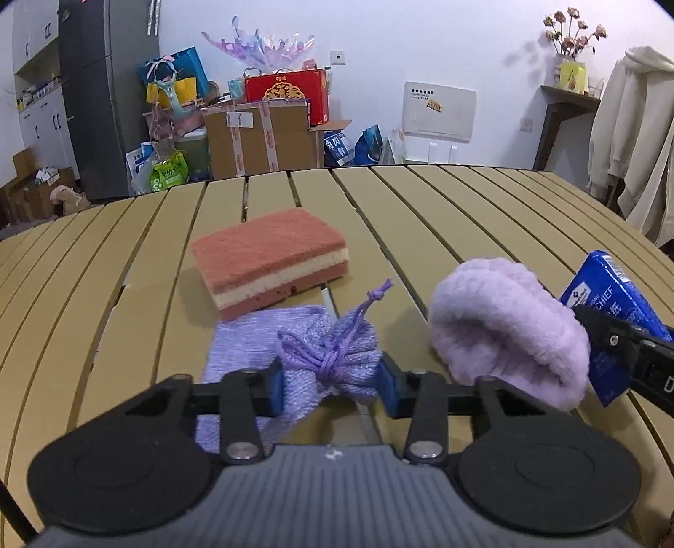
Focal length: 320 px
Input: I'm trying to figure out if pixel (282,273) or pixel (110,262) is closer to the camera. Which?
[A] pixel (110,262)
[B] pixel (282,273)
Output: B
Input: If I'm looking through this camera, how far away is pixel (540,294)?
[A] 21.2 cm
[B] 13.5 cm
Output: B
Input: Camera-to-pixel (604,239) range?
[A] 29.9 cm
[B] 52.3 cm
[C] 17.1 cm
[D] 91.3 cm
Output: A
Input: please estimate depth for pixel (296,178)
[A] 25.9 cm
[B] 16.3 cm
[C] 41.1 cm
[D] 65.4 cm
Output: C
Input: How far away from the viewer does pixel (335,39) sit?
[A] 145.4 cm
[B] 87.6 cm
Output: A
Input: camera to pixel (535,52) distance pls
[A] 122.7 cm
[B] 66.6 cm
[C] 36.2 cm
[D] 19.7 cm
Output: A
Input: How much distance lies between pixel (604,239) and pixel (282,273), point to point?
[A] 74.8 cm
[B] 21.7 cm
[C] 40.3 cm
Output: C
